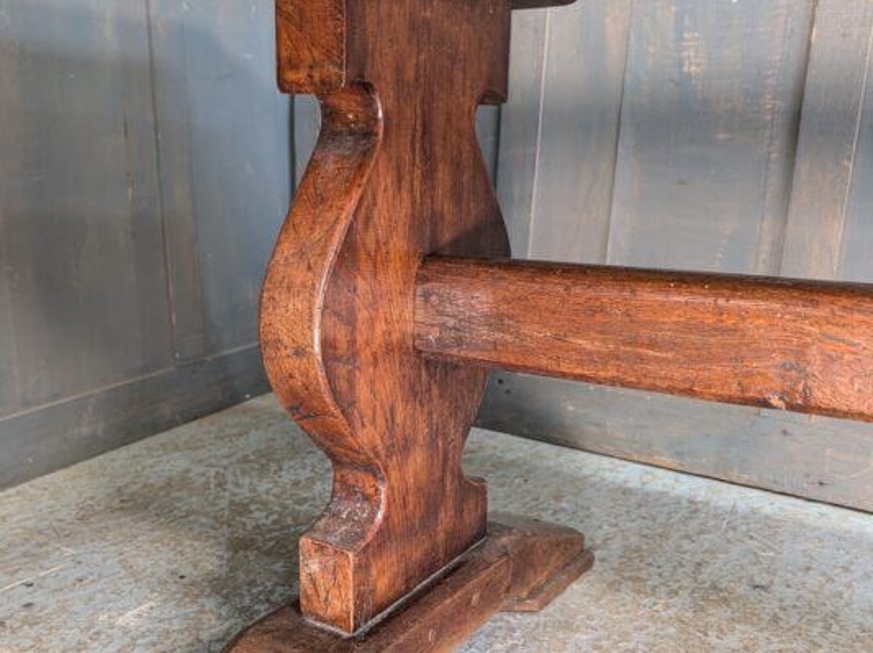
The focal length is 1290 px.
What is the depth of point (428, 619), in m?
1.082
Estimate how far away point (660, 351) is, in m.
0.960
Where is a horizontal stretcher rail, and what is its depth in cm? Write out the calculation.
Location: (657, 329)
Opposite edges: (418, 303), (870, 355)
Apparent size = sqrt((870 - 418)^2 + (355 - 303)^2) = 455 px
True size ≈ 33.7 cm
Depth = focal length * true size / apparent size = 1290 * 33.7 / 455 = 95.5 cm
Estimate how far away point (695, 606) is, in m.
1.284
